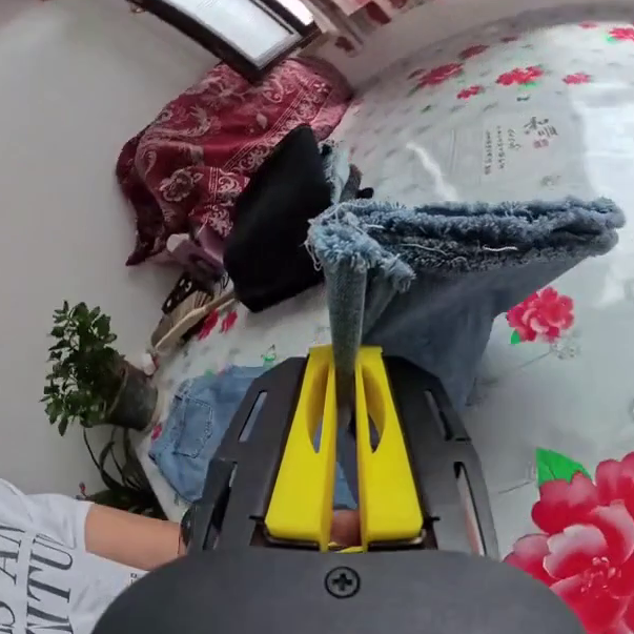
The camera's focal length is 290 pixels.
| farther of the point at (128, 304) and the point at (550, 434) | point at (128, 304) |
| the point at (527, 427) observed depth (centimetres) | 24.2 |
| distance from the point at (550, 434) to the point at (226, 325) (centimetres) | 84.9 |
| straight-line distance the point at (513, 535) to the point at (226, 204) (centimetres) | 121.0 |
